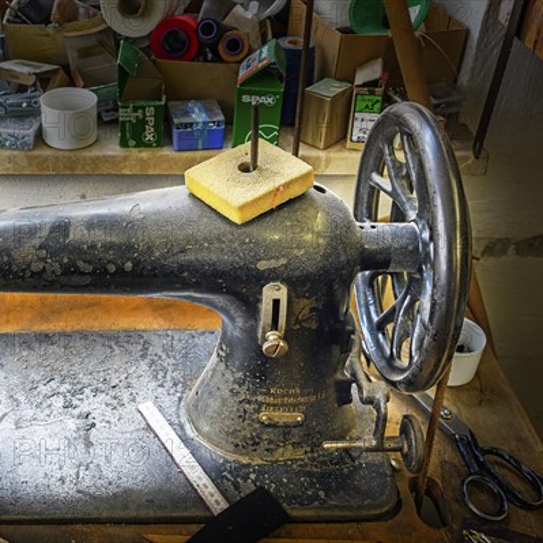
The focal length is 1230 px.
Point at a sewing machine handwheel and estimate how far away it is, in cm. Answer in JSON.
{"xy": [441, 249], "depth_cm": 80.1}
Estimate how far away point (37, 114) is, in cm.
126.5
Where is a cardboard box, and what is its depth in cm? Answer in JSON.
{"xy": [260, 93], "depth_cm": 117.7}
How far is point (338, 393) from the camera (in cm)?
96.4
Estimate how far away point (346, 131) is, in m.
1.26
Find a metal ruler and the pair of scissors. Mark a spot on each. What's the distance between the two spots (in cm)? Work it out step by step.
Metal ruler: pixel (184, 459), depth: about 96.2 cm
Pair of scissors: pixel (489, 470), depth: about 95.2 cm
Difference across the image: about 23.6 cm
Depth difference = 96.2 - 95.2 = 1.0 cm
Straight-line distance = sqrt(difference across the image^2 + depth difference^2) = sqrt(23.6^2 + 1.0^2) = 23.6 cm
